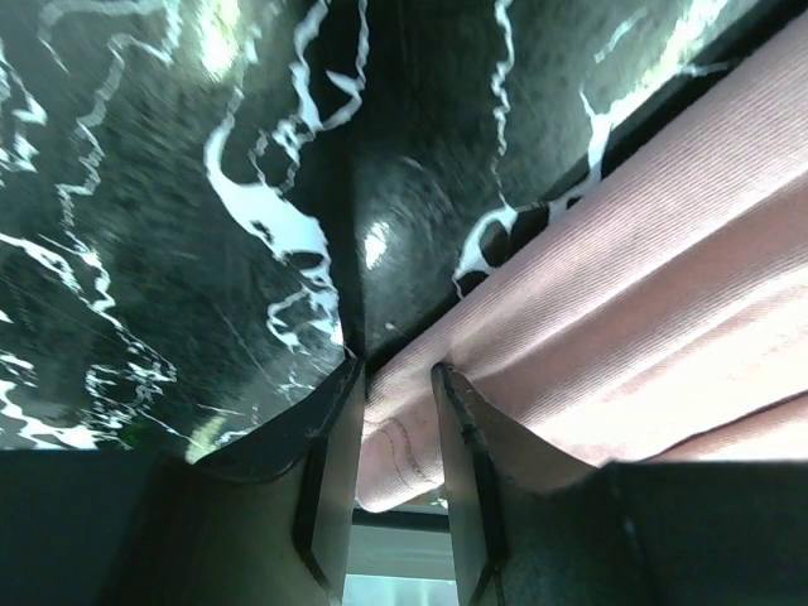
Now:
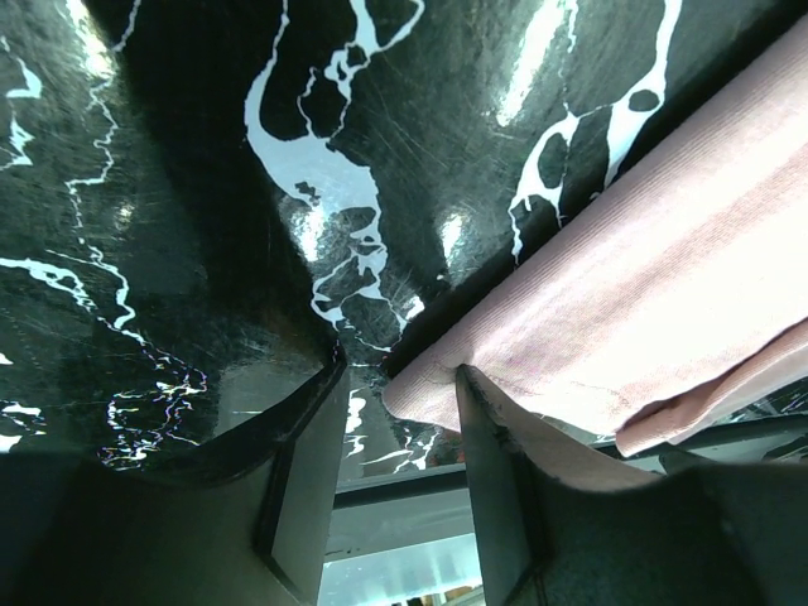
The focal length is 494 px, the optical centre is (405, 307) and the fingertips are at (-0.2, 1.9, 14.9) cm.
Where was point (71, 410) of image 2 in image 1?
[57, 371]
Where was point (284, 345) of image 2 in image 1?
[244, 355]
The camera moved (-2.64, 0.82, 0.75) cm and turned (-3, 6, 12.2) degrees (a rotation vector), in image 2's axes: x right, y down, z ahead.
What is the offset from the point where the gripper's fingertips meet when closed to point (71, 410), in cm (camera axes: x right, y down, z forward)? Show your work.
Same point in image 1: (57, 371)
Lens distortion: small
Without the rotation = (57, 371) rotated by (3, -6, -12.2) degrees = (-1, 432)
Shift in x = -1 - 71 = -72 px
Pixels from centre = -1 - 405 = -406 px
Depth = (focal length * move right - pixels from centre * move ahead) / shift = (494 * (-2.64) - (-406) * 0.75) / (-72) = (-1304.16 - (-304.5)) / (-72) = -999.66 / (-72) = 13.9 cm
Right of the camera: about -9.6 cm
Down from the camera: about 2.9 cm
Offset = (right, down, depth) - fingertips = (-9.6, 2.9, 13.9) - (-0.2, 1.9, 14.9) = (-9.4, 1.0, -1.0) cm
Between the fingers? no
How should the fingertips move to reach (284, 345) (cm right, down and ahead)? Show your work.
Same point in image 1: (244, 355)
Lens distortion: small
Without the rotation = (244, 355) rotated by (3, -6, -12.2) degrees = (198, 370)
Shift in x = 198 - 284 = -86 px
Pixels from centre = 198 - 405 = -207 px
Depth = (focal length * move right - pixels from centre * move ahead) / shift = (494 * (-2.64) - (-207) * 0.75) / (-86) = (-1304.16 - (-155.25)) / (-86) = -1148.91 / (-86) = 13.4 cm
Right of the camera = (x - centre x) * depth / focal length = (284 - 405) * 13.4 / 494 = -3.3 cm
Down from the camera = (y - centre y) * depth / focal length = (345 - 307) * 13.4 / 494 = 1.0 cm
Offset = (right, down, depth) - fingertips = (-3.3, 1.0, 13.4) - (-0.2, 1.9, 14.9) = (-3.1, -0.9, -1.5) cm
Between the fingers? maybe
